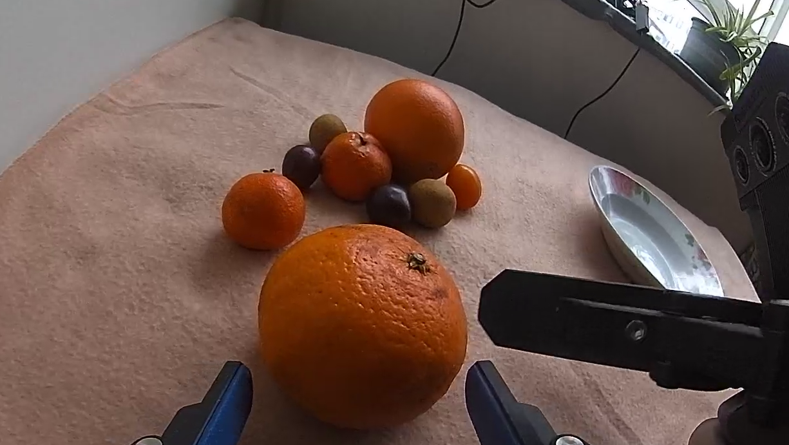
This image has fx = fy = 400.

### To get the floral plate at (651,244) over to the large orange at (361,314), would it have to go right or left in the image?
left

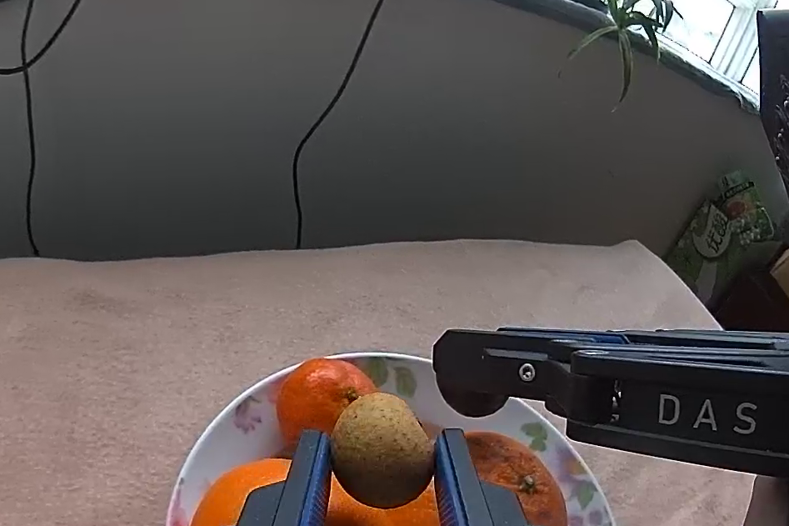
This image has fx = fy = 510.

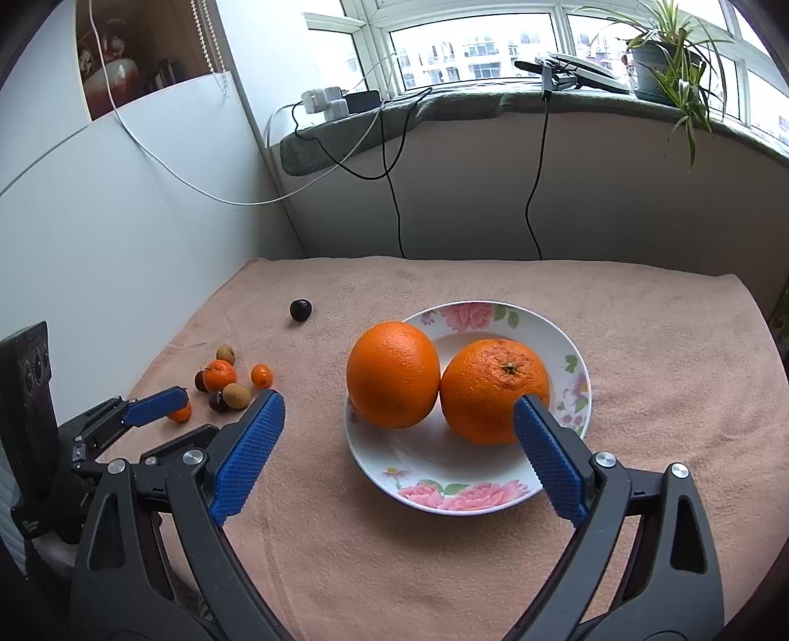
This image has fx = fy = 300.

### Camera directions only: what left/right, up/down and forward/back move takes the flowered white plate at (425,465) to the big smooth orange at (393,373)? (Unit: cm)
left by 2.2 centimeters, up by 6.7 centimeters, back by 0.5 centimeters

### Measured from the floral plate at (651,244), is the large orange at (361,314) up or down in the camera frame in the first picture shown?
down

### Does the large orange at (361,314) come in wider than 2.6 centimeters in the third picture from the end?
yep

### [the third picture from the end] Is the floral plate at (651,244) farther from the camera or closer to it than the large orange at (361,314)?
farther

